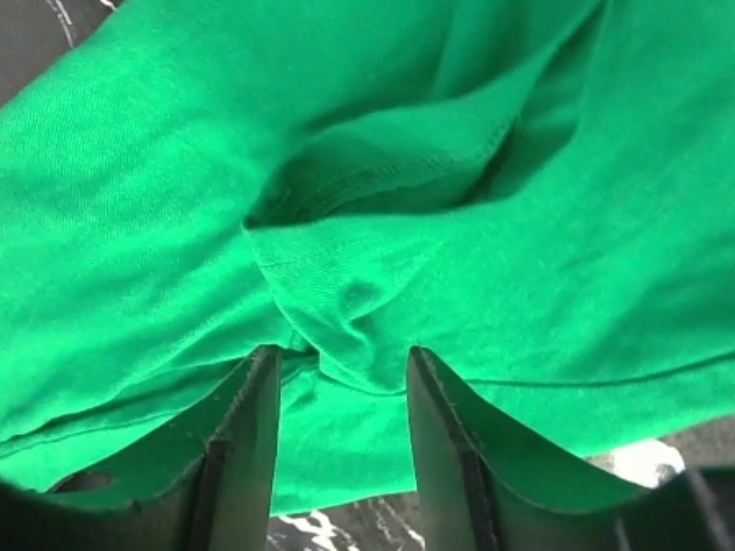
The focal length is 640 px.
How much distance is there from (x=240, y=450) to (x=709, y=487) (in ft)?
0.246

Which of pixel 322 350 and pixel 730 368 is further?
pixel 322 350

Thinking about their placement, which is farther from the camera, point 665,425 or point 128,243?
point 128,243

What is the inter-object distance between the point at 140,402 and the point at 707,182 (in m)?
0.241

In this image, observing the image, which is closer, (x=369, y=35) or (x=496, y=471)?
(x=496, y=471)

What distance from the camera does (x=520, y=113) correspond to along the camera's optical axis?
0.528 ft

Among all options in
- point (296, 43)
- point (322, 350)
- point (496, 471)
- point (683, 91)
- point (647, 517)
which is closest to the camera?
point (647, 517)

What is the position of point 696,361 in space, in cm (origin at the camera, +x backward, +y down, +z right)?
(-18.7, 2.5, 9.5)

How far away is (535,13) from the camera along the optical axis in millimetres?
148

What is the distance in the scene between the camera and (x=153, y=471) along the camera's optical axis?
0.078 meters

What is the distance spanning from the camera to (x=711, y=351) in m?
0.185

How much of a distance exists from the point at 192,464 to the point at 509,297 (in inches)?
5.51

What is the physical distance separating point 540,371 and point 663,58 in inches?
3.97

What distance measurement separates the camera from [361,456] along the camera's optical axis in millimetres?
265

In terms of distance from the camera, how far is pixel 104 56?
0.190 meters

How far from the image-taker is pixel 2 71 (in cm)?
21.5

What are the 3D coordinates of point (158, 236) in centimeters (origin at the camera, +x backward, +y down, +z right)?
(-23.0, -1.4, -7.6)

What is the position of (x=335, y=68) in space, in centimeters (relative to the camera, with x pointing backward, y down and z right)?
(-18.1, -5.8, -0.9)

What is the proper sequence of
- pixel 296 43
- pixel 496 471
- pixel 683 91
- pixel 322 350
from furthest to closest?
pixel 322 350
pixel 296 43
pixel 683 91
pixel 496 471

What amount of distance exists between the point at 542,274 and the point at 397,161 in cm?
5.8

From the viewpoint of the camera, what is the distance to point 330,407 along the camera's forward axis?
0.819ft

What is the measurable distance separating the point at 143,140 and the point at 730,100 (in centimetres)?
16.9

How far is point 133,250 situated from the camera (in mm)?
238
